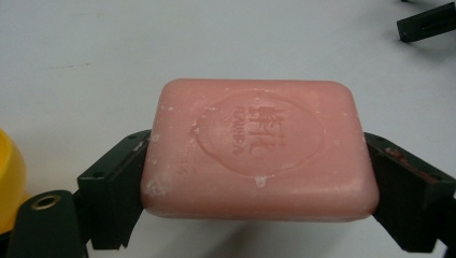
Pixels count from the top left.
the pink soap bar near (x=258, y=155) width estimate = 5 cm
